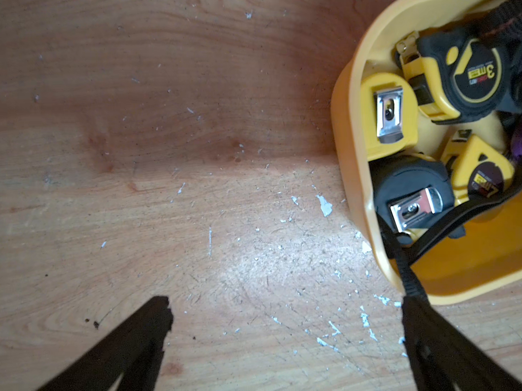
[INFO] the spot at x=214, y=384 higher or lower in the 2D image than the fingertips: Lower
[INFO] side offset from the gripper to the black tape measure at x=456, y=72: 11 cm to the right
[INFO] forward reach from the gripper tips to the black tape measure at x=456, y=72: 10 cm
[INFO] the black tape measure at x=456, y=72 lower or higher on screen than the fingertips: Higher
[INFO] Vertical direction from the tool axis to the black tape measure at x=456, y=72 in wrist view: Up
